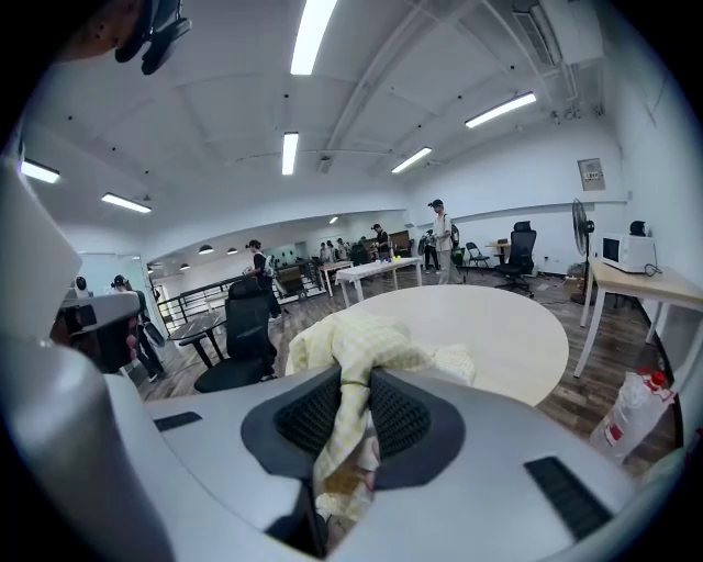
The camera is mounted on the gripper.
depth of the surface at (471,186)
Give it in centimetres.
~380.4 centimetres
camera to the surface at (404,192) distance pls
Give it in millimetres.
~6267 millimetres
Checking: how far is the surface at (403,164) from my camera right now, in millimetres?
~3762 millimetres
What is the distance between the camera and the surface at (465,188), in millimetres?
~4012 millimetres
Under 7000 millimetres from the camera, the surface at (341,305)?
Yep
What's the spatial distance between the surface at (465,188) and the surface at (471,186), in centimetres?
~23.0 centimetres
